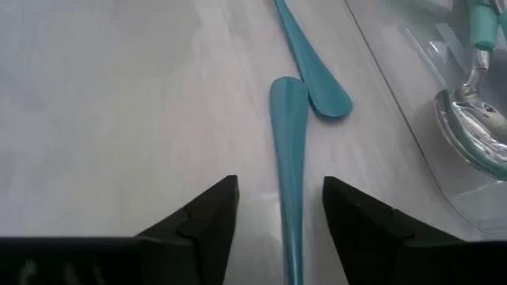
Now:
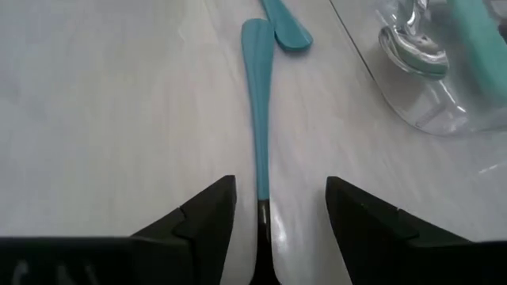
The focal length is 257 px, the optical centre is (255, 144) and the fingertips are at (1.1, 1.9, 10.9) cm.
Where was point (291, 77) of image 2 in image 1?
[326, 146]
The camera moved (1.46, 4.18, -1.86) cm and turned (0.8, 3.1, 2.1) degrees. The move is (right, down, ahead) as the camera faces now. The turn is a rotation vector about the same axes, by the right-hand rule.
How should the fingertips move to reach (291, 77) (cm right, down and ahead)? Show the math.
Match in image 1: (326, 146)
Lens distortion: small
With the camera's turn undone = (326, 146) rotated by (-0.8, -3.1, -2.1) degrees = (311, 147)
Shift in y = 147 - 77 = 70 px
Pixels from centre = 147 - 144 = 3 px
Depth = (focal length * move down - pixels from centre * move ahead) / shift = (257 * 4.18 - 3 * (-1.86)) / 70 = (1074.26 - (-5.58)) / 70 = 1079.84 / 70 = 15.4 cm
Right of the camera = (x - centre x) * depth / focal length = (291 - 255) * 15.4 / 257 = 2.2 cm
Down from the camera = (y - centre y) * depth / focal length = (77 - 144) * 15.4 / 257 = -4.0 cm
From the fingertips = (right, down, depth) - fingertips = (2.2, -4.0, 15.4) - (1.1, 1.9, 10.9) = (1.1, -5.9, 4.5) cm
Between the fingers? no
